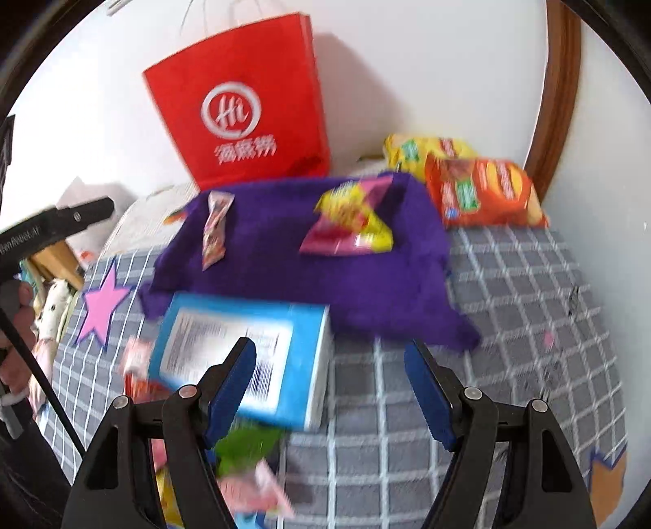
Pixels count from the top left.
Depth to the purple cloth at (285, 252), please.
A. 67.6 centimetres
B. 30.0 centimetres
C. 45.1 centimetres
=> B
Depth of the yellow-and-pink snack packet at (350, 220) from the viewer?
A. 26.5 centimetres
B. 12.1 centimetres
=> A
Could you estimate how far the blue box at (288, 359) is from the camera?
A. 29.9 centimetres
B. 16.8 centimetres
=> B
How far is point (213, 77) from me, looking through this camera?
A. 21.1 centimetres
B. 32.5 centimetres
=> A
Distance of the blue box at (288, 359) relative to the purple cloth at (285, 252)?
A. 16.1 centimetres
B. 7.5 centimetres
C. 34.6 centimetres
=> A
Need the farther of point (366, 489) and point (420, 177) from the camera.
A. point (420, 177)
B. point (366, 489)
=> A
From this vantage point, how far off is point (233, 275)?
A. 28.9 centimetres
B. 103.8 centimetres
C. 44.2 centimetres
D. 67.8 centimetres
=> A
Tell me the distance from the viewpoint to point (150, 159).
A. 82.6 centimetres
B. 40.7 centimetres
=> B
